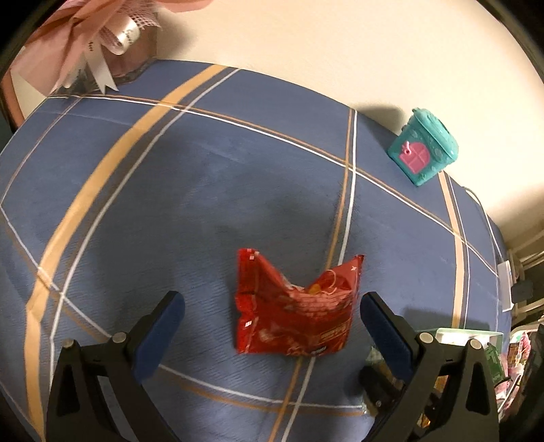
Tell me the distance from the camera to the crumpled red snack packet at [295, 312].
Answer:
Approximately 0.100 meters.
Let me know the depth of the point at [322, 321].
Answer:
Approximately 0.100 meters.
What depth would a depth sensor at the camera report for the point at [235, 136]?
Answer:
Approximately 0.185 meters.
